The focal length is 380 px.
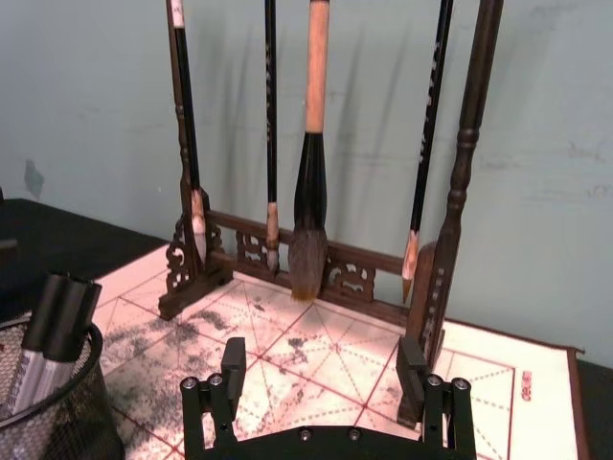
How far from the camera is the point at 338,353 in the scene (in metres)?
0.349

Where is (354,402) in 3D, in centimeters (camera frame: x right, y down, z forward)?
(4.0, 13.6, 29.6)

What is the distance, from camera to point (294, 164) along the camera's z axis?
1.430 feet

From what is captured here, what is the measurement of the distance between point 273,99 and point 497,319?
306 mm

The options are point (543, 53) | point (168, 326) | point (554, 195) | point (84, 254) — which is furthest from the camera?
point (84, 254)

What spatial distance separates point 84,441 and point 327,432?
0.172 meters

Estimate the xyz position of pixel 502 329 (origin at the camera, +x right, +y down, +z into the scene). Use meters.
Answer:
(0.202, 0.101, 0.382)

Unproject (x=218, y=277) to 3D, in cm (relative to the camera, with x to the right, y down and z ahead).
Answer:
(-10.1, 5.6, 44.5)

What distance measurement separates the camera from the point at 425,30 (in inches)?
12.92

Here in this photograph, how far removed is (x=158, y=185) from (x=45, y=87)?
0.863 feet

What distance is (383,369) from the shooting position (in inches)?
13.02

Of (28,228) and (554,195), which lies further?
(28,228)

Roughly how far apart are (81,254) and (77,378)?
38.7 cm

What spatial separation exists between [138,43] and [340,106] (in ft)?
0.970

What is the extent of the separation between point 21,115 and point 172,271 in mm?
508

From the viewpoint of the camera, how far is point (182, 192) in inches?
15.03

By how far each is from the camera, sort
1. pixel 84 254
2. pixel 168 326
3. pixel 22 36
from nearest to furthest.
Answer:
pixel 168 326 < pixel 84 254 < pixel 22 36

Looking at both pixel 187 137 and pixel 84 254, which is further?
pixel 84 254

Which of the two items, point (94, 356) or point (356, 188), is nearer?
point (94, 356)

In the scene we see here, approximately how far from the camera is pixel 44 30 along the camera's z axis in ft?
1.821

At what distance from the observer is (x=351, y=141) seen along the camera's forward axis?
39.3 centimetres

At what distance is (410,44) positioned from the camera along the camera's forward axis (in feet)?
1.107

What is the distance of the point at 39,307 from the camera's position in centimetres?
19.7
